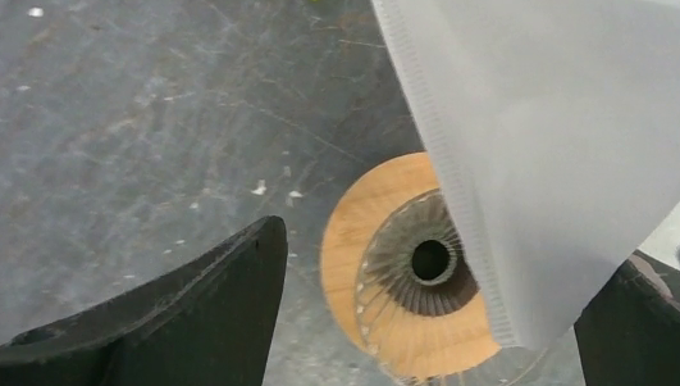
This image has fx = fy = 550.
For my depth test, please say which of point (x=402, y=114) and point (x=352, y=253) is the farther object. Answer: point (x=402, y=114)
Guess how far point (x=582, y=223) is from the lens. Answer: 117 mm
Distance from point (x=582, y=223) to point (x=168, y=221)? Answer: 339 mm
